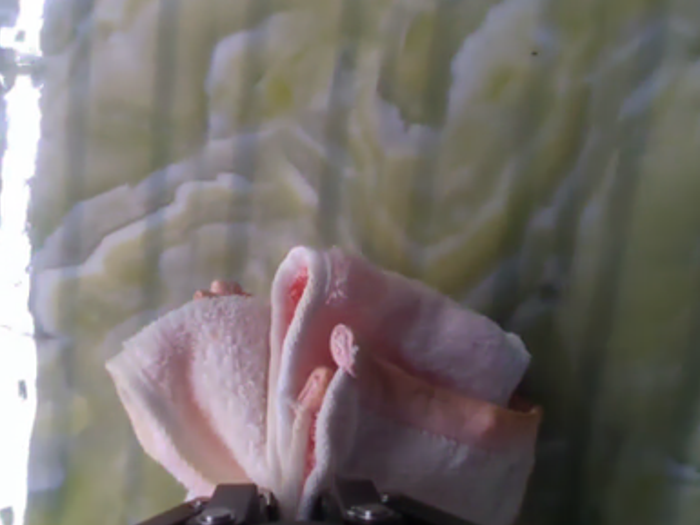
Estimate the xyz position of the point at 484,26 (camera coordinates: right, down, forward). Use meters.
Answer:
(0.055, -0.096, 0.339)

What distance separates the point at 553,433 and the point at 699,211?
110 millimetres

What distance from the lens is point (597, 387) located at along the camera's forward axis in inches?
14.05

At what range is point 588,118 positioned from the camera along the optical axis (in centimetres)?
34.0

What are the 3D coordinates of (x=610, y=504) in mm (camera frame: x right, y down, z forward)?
(113, 105, 364)

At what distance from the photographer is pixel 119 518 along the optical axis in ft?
1.310

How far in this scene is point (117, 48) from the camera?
36.2cm

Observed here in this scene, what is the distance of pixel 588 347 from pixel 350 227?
0.113 m

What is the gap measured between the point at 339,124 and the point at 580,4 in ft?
0.352

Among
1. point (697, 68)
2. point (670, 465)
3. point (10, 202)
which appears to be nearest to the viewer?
point (697, 68)

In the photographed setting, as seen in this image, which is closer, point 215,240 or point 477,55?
point 477,55

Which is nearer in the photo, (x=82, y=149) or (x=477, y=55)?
(x=477, y=55)

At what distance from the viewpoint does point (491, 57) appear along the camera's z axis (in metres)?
0.341

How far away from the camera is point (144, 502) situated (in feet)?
1.299

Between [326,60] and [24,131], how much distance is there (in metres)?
0.145

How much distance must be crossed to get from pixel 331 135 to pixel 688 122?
14.3 centimetres

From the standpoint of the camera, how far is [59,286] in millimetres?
384

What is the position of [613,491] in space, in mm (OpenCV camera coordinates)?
(114, 99, 363)

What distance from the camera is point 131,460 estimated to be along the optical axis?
39.3 centimetres

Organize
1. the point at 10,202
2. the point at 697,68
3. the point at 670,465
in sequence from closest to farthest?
the point at 697,68, the point at 670,465, the point at 10,202

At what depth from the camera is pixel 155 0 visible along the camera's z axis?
356mm

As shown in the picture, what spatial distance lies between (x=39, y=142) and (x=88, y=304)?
0.257 ft

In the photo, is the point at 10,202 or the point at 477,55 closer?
the point at 477,55
